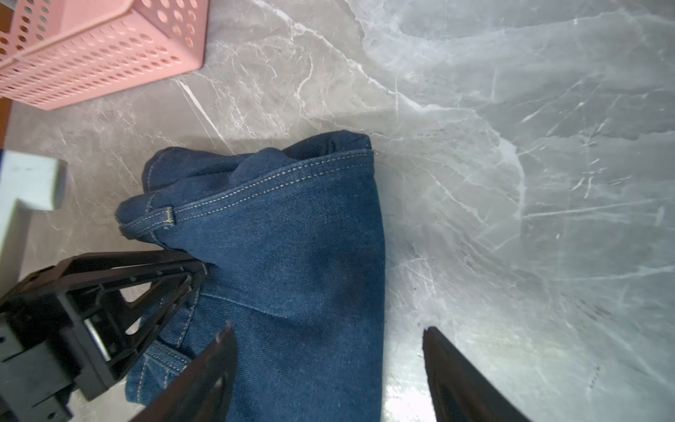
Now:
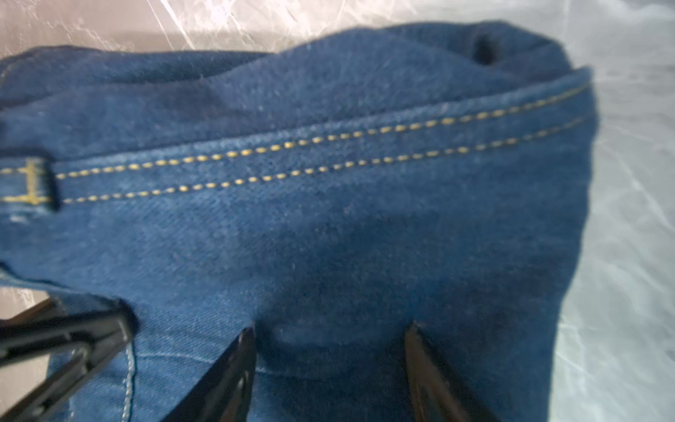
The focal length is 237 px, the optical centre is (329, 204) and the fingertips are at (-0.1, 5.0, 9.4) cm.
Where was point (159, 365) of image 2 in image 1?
[208, 302]
